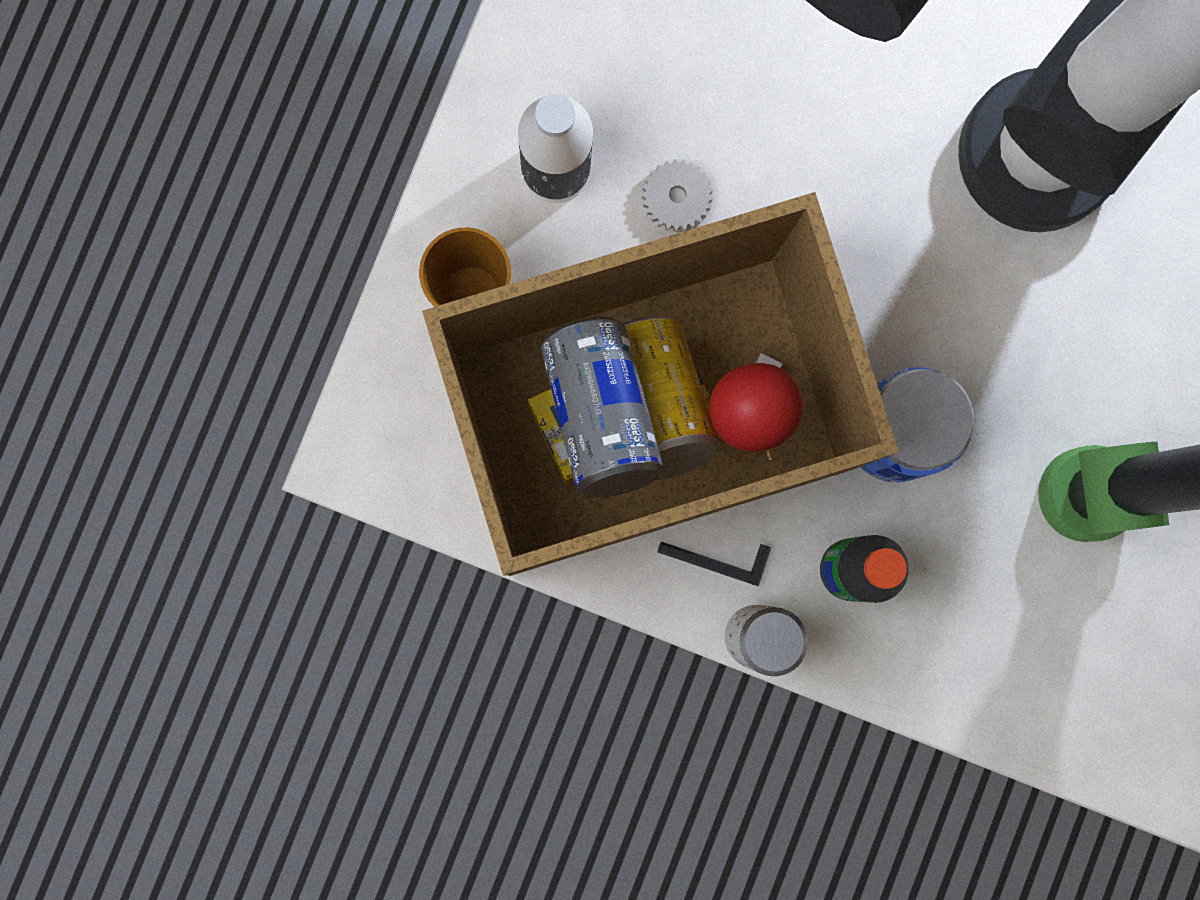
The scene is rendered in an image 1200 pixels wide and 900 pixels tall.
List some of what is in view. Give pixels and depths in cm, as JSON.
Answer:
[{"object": "bottle", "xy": [864, 569], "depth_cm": 137.1}, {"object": "jar", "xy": [923, 424], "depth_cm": 141.2}]

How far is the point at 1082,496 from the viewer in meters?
1.462

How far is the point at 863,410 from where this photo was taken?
134.5cm

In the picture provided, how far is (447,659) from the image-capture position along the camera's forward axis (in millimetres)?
2189

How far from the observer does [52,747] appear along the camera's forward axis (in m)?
2.171

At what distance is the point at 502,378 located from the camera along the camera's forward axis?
153.0 cm

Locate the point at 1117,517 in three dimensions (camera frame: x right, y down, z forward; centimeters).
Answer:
(40.0, 5.2, 140.1)

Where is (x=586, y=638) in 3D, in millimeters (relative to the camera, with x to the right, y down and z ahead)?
(-16, 228, 2195)

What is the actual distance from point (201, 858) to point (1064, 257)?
4.103 feet

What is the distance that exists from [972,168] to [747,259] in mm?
209

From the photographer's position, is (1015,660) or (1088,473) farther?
(1015,660)

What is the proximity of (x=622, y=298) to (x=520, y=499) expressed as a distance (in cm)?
18.9

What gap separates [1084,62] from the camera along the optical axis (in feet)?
4.201

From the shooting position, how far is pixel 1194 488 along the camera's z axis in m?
1.278

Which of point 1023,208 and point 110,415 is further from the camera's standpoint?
point 110,415

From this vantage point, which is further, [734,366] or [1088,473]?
[734,366]

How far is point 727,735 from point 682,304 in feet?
2.647

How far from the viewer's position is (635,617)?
59.89 inches
